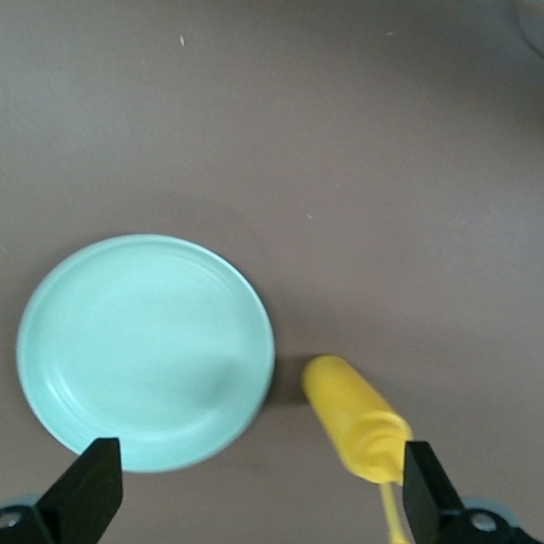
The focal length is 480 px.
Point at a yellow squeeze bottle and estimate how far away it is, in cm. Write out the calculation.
Pixel: (366, 432)
Edges: (343, 464), (408, 428)
Span in pixels = √((408 - 343)² + (464 - 428)²) = 74 px
Actual span ≈ 4.9 cm
Depth = focal length · actual span / span in pixels = 480 · 4.9 / 74 = 31.8 cm
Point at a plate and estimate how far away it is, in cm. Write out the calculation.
Pixel: (145, 339)
Edges: (26, 309), (266, 393)
Span in pixels = √((266 - 26)² + (393 - 309)²) = 254 px
Actual span ≈ 20.2 cm
Depth = focal length · actual span / span in pixels = 480 · 20.2 / 254 = 38.2 cm
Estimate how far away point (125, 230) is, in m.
0.399
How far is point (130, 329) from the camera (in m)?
0.404
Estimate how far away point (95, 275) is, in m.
0.387
